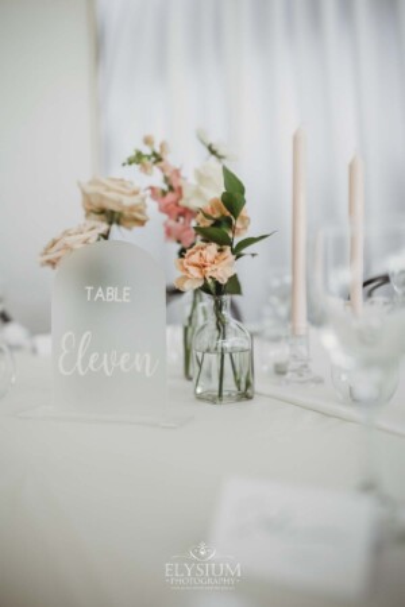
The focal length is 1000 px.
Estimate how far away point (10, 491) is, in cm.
89.5
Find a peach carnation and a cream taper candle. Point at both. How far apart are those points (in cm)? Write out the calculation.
Peach carnation: pixel (204, 266), depth ≈ 101.8 cm
Cream taper candle: pixel (300, 239), depth ≈ 113.7 cm
Gap in the image plane ≈ 11.5 cm
Depth gap = 113.7 - 101.8 = 11.9 cm
Total distance = √(gap in the image plane² + depth gap²) = √(11.5² + 11.9²) = 16.5 cm
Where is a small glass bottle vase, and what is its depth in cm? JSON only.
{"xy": [223, 356], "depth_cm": 105.9}
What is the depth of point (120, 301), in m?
1.037
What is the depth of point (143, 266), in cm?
103.7
